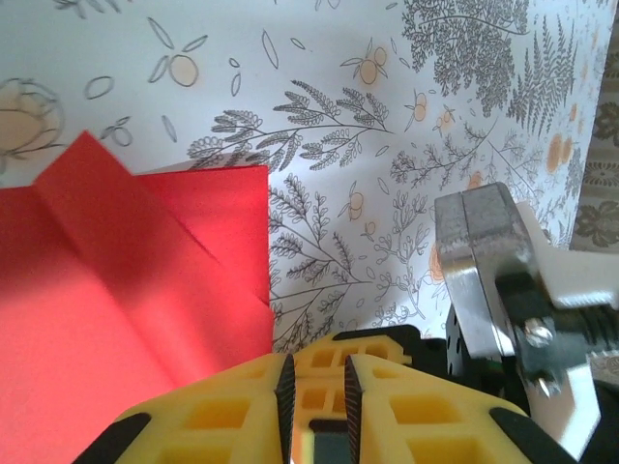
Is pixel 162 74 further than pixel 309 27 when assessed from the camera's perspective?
No

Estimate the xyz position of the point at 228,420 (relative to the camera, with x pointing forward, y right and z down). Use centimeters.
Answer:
(7.0, -1.6, 3.5)

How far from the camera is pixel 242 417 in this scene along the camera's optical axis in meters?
0.07

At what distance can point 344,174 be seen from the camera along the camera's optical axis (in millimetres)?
177

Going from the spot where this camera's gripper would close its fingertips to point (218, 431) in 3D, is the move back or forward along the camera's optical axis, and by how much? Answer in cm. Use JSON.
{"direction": "back", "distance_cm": 3.6}

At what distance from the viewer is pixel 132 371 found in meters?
0.13

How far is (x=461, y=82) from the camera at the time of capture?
0.23 meters

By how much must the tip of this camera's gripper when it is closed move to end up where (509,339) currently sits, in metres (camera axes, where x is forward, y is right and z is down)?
(0.009, 0.052, -0.005)

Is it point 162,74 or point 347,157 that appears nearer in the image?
point 162,74

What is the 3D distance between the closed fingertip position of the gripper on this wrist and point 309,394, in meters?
0.06

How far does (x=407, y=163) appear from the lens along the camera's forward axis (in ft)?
0.69

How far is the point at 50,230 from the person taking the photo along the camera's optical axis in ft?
0.33

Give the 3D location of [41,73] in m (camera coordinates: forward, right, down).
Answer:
(0.094, -0.068, -0.040)

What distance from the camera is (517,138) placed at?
0.31 m

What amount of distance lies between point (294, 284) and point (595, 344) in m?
0.11

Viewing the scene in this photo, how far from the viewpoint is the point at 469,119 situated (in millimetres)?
246

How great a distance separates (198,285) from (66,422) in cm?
5.7

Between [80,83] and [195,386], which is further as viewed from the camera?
[80,83]

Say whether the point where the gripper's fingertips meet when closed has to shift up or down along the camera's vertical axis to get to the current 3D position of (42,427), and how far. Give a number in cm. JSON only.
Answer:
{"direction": "down", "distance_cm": 2.4}

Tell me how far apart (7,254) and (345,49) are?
0.14 meters

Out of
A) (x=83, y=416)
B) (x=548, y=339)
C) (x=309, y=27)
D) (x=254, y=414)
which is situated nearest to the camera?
(x=254, y=414)

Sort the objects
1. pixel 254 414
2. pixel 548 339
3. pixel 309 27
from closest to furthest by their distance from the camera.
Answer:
pixel 254 414, pixel 548 339, pixel 309 27

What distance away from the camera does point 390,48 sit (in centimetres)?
18.0

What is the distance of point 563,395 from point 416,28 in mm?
173

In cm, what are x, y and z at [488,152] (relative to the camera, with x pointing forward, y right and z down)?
(27.6, 13.0, -5.9)

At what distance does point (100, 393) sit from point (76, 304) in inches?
1.27

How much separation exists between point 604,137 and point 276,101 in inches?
21.86
